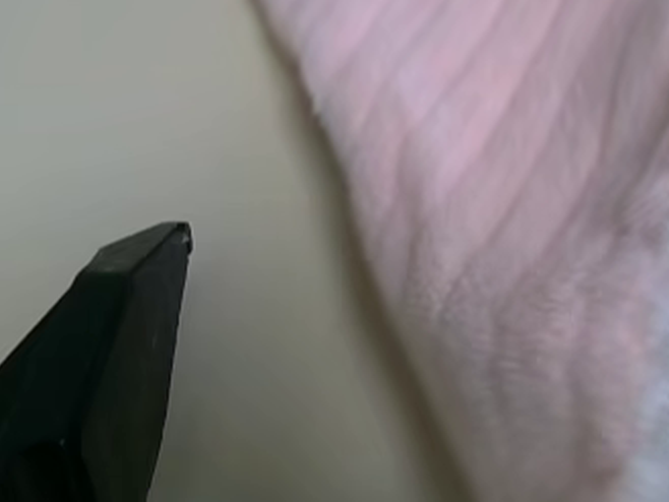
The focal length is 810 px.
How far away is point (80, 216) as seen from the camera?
176 millimetres

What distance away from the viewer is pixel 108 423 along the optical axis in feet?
0.28

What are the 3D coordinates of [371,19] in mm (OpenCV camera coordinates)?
(8, -49, 164)

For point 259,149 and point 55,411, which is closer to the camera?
point 55,411

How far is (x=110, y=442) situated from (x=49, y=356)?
11mm

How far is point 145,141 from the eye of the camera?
0.18 m

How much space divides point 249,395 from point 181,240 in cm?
5.2

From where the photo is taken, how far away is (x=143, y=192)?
178mm

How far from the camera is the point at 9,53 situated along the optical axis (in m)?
0.19

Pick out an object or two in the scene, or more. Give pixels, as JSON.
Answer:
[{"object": "towel", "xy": [548, 21]}]

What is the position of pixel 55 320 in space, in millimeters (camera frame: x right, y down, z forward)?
(-31, 8, 91)

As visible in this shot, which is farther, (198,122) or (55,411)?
(198,122)

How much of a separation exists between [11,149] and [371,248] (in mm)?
87

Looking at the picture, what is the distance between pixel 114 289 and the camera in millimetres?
96

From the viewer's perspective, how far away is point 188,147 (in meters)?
0.18

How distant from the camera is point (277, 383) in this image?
16.1cm

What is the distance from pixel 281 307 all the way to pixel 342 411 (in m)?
0.03

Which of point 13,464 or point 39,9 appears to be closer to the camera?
point 13,464
